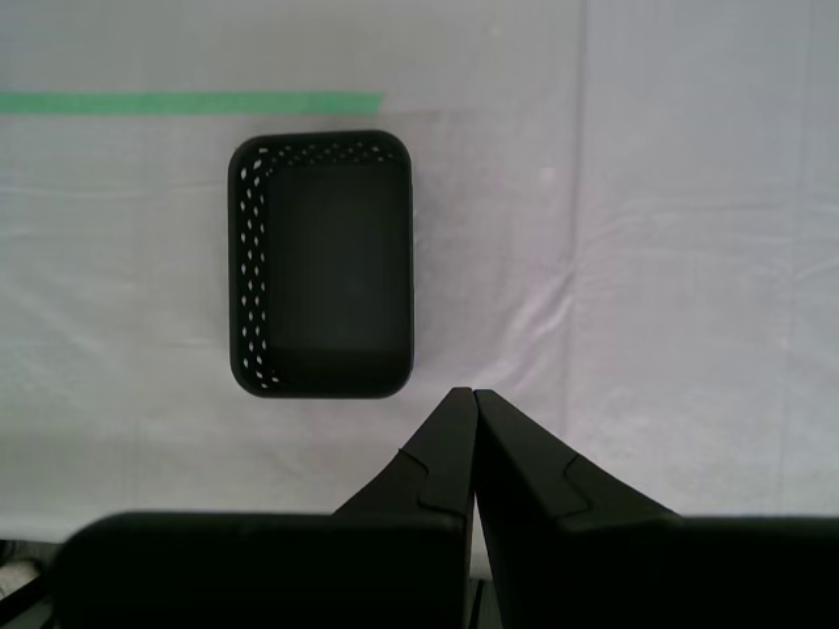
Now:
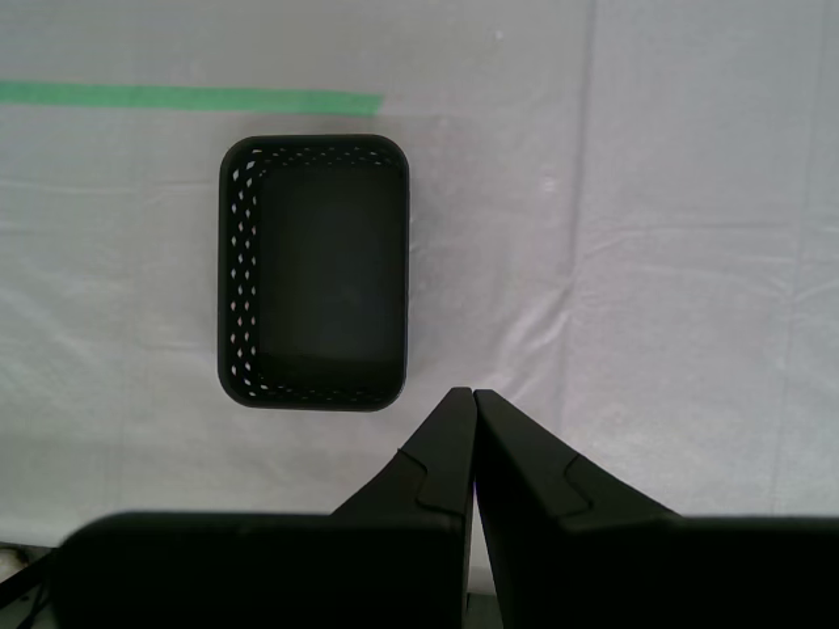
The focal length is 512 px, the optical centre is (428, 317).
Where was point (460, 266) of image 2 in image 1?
[464, 257]
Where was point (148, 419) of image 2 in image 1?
[163, 416]
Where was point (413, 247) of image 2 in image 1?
[418, 239]
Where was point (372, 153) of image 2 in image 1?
[375, 149]
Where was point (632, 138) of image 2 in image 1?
[629, 127]
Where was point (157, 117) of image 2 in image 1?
[167, 122]
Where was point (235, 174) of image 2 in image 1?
[243, 173]
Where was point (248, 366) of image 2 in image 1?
[259, 359]
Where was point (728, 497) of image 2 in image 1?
[736, 478]
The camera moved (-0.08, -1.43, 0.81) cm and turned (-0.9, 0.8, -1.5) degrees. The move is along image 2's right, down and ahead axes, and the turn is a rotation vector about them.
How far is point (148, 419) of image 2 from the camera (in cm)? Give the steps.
Match in image 1: (163, 416)
Lens distortion: small
With the camera's turn undone = (163, 416) rotated by (0.9, -0.8, 1.5) degrees = (152, 401)
Parallax in y = 401 − 419 = -18 px
Pixels from centre = 401 − 317 = 84 px
Depth = (focal length × move down − pixels from centre × move ahead) ÷ parallax = (512 × (-1.43) − 84 × 0.81) ÷ (-18) = (-732.16 − 68.04) ÷ (-18) = -800.2 ÷ (-18) = 44.5 cm
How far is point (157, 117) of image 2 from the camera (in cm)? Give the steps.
Match in image 1: (167, 122)
Lens distortion: small
With the camera's turn undone = (167, 122) rotated by (0.9, -0.8, 1.5) degrees = (162, 104)
Parallax in y = 104 − 117 = -13 px
Pixels from centre = 104 − 317 = -213 px
Depth = (focal length × move down − pixels from centre × move ahead) ÷ parallax = (512 × (-1.43) − (-213) × 0.81) ÷ (-13) = (-732.16 − (-172.53)) ÷ (-13) = -559.63 ÷ (-13) = 43.0 cm
